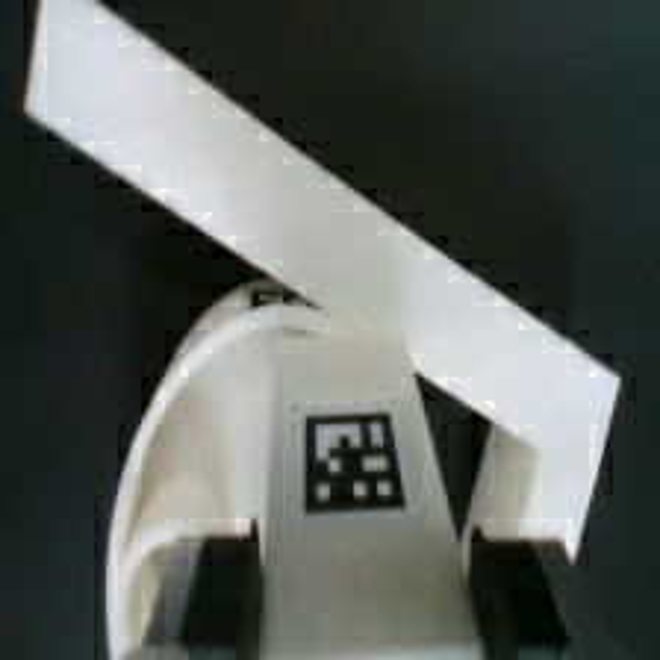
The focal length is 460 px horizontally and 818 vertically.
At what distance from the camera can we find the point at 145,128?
0.123 meters

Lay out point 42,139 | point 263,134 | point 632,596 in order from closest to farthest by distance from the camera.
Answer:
1. point 263,134
2. point 42,139
3. point 632,596

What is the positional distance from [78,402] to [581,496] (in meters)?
0.168

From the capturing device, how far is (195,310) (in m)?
0.160

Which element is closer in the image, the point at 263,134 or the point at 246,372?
the point at 263,134

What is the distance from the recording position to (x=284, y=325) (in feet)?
0.444

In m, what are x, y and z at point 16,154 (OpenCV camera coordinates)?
(-0.101, -0.030, 0.148)

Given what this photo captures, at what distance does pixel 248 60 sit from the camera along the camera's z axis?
0.499ft

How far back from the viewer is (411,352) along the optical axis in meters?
0.139

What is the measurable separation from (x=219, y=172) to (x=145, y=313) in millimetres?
51

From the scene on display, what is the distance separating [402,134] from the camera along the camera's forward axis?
6.29 inches

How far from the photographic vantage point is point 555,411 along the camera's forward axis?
0.480 feet

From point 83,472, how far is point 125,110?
8.0 cm

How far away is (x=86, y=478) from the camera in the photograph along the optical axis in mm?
163

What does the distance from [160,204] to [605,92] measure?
155 millimetres

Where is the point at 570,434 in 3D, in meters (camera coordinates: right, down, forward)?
(0.074, 0.020, 0.148)

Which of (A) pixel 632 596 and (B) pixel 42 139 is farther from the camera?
(A) pixel 632 596

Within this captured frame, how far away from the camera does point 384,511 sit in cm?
7.8

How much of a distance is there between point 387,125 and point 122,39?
0.082 m

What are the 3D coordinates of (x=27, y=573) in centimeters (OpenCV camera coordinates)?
(-10.9, 5.0, 16.5)

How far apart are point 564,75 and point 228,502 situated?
0.143 meters

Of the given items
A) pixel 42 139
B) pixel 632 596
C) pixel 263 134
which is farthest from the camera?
pixel 632 596

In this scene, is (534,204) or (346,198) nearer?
(346,198)
